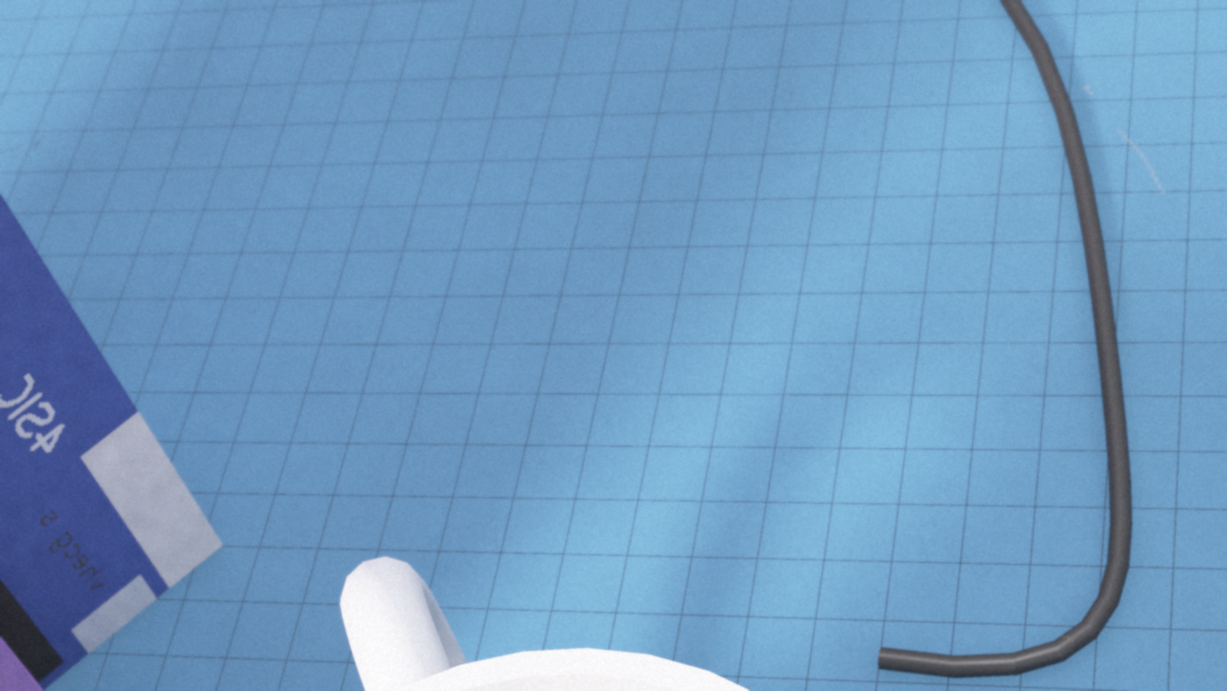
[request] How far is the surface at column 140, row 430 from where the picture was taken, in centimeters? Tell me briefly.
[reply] Looks like 35.3cm.
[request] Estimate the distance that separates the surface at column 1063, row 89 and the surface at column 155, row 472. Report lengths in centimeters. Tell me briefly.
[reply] About 15.4cm, straight-line.
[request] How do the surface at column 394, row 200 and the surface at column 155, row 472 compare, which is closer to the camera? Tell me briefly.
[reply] Closer: the surface at column 155, row 472
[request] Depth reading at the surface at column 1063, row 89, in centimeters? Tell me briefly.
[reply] Somewhere near 39.2cm.
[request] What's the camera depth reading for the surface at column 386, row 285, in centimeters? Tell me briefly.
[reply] Estimated at 40.3cm.
